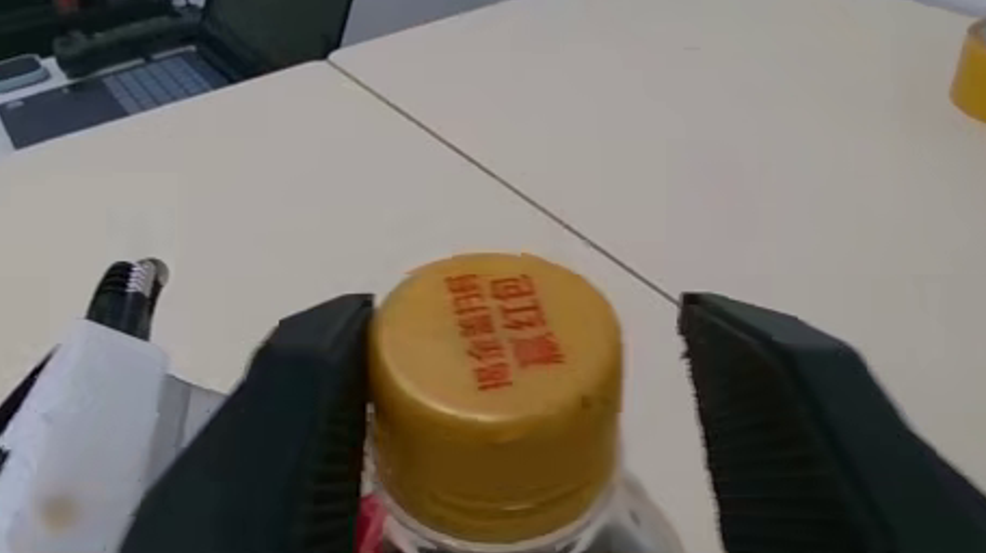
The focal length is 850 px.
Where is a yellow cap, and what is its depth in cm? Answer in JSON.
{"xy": [491, 346], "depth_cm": 8.8}
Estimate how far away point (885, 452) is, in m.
0.068
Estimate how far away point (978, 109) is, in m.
0.518
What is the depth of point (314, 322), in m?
0.086
